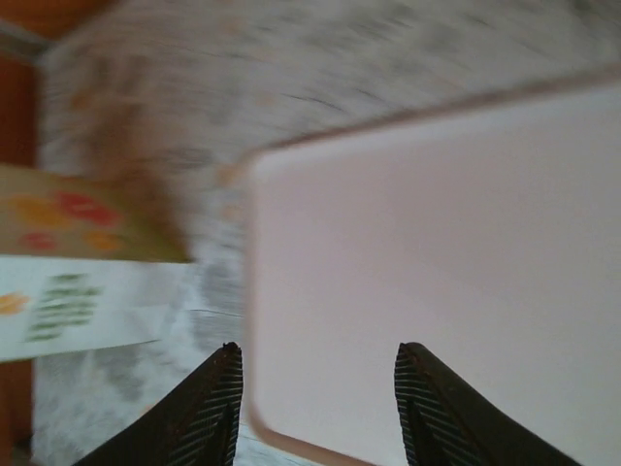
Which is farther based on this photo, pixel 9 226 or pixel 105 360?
pixel 105 360

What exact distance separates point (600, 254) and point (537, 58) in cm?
13.0

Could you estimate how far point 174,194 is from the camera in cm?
44.7

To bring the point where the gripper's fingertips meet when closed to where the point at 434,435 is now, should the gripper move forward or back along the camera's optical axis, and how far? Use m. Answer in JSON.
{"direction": "back", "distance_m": 0.022}

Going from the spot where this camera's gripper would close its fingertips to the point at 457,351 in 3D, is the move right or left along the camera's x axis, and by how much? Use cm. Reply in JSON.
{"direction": "right", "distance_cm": 10.0}

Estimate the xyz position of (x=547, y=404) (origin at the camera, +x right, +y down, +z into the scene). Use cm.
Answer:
(14.6, 10.4, 23.2)

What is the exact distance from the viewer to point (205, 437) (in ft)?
0.234

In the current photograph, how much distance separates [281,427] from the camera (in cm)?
34.6

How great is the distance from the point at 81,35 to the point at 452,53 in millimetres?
592

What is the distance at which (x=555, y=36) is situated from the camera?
0.777 ft

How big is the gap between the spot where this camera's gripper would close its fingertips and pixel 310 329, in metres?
0.241

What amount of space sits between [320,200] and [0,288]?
261 millimetres

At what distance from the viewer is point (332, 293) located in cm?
32.1

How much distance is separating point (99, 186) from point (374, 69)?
1.234 feet

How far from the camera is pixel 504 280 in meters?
0.248

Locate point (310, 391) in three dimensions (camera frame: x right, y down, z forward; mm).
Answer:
(-2, 136, 330)

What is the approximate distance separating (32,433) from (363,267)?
0.707 m

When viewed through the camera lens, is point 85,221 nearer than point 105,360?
Yes

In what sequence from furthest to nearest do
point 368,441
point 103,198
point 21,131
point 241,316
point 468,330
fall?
point 21,131 > point 103,198 > point 241,316 > point 368,441 > point 468,330

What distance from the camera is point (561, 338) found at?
0.229 meters

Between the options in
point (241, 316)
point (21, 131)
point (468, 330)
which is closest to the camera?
point (468, 330)

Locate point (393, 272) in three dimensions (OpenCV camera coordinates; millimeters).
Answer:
(63, 27, 291)

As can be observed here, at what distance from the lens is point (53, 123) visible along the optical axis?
2.083ft

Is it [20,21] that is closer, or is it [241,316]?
[241,316]

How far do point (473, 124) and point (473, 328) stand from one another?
14.1 centimetres

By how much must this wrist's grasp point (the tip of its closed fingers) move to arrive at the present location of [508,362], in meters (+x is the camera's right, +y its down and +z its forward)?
(0.126, 0.050, 0.149)

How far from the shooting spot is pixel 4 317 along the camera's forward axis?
0.303 meters
